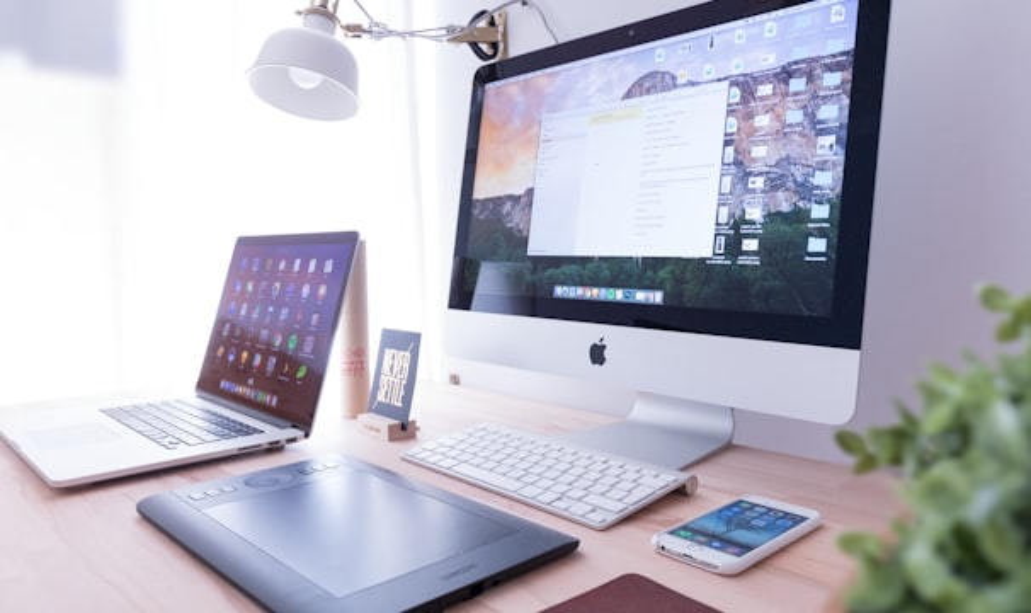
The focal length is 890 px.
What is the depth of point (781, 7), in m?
0.814
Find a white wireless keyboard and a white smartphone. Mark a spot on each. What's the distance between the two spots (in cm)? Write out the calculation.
White wireless keyboard: at (552, 472), depth ≈ 80.8 cm
White smartphone: at (737, 533), depth ≈ 68.1 cm
Offset in the image plane ≈ 13.9 cm
Depth offset = 80.8 − 68.1 = 12.7 cm
Distance = √(offset in the image plane² + depth offset²) = √(13.9² + 12.7²) = 18.8 cm
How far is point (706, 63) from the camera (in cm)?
86.8
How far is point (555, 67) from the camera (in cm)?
101.6
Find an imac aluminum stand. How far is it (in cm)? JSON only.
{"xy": [664, 431], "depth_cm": 95.8}
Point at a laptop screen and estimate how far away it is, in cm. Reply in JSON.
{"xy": [278, 322], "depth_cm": 107.8}
